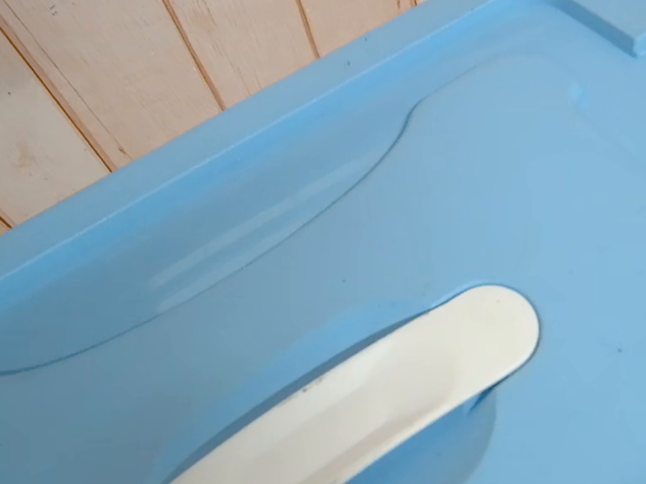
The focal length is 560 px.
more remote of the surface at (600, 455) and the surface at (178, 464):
surface at (178, 464)
